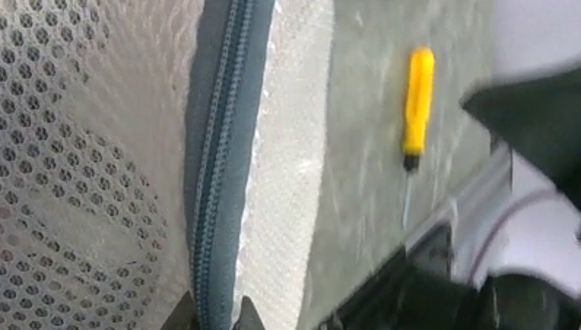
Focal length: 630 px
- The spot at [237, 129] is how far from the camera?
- 4.1 inches
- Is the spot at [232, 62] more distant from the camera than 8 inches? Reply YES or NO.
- NO
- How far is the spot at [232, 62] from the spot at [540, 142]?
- 9.1 inches
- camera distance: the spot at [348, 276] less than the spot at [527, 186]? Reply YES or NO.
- YES
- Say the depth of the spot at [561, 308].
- 19.4 inches
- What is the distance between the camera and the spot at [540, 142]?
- 11.7 inches
